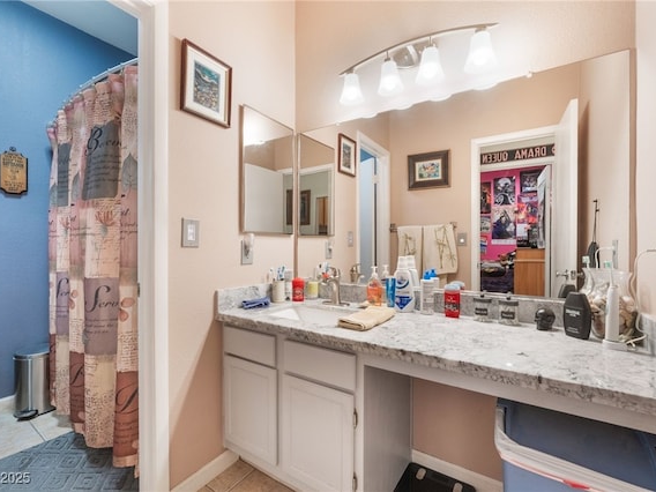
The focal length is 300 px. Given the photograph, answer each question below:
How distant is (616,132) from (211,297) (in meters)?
1.84

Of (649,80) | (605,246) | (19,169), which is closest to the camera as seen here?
(649,80)

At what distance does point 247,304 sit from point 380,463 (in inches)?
36.7

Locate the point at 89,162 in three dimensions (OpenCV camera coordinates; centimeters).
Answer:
(-130, -46, 166)

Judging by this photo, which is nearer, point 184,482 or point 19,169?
point 184,482

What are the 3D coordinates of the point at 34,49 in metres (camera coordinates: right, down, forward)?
(-2.12, -1.42, 2.20)

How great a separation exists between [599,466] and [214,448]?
155cm

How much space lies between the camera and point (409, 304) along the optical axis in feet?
4.72

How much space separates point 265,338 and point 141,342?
0.52 m

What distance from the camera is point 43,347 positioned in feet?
7.32

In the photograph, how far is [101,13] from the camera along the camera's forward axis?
2.21m

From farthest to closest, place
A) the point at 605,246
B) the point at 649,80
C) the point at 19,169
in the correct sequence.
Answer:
the point at 19,169
the point at 605,246
the point at 649,80

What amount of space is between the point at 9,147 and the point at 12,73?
0.51 meters

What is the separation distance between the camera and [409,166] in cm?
157

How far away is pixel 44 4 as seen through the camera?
2.14 m

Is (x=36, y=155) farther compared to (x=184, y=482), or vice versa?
(x=36, y=155)

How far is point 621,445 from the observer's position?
814 mm

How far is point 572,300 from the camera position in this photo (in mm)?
1045

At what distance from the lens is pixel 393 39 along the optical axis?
1.61m

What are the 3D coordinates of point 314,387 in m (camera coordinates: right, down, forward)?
(-0.05, 0.57, 1.20)

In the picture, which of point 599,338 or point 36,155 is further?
point 36,155

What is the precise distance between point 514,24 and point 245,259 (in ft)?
5.57

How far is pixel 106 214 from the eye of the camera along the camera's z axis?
1596mm
